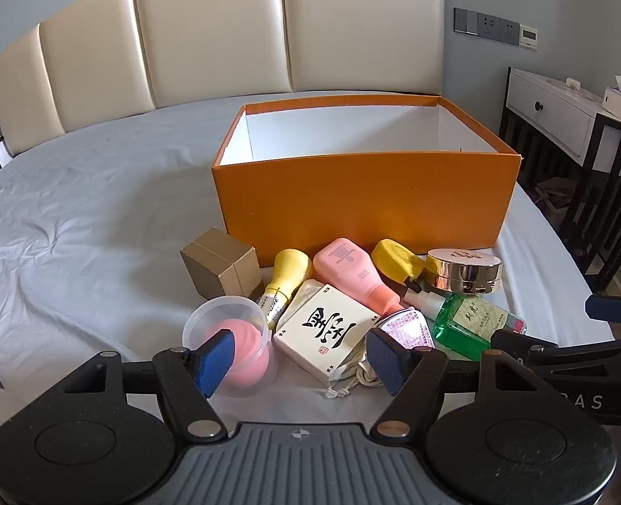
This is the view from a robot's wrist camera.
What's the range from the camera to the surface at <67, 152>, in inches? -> 30.4 in
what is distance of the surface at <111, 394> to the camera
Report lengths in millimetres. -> 64 mm
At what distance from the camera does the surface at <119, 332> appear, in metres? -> 0.277 m
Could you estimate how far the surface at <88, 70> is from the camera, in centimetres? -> 79.8 cm
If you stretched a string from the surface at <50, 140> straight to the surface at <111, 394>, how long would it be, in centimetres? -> 143.4 cm
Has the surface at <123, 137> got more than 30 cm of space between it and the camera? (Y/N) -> Y
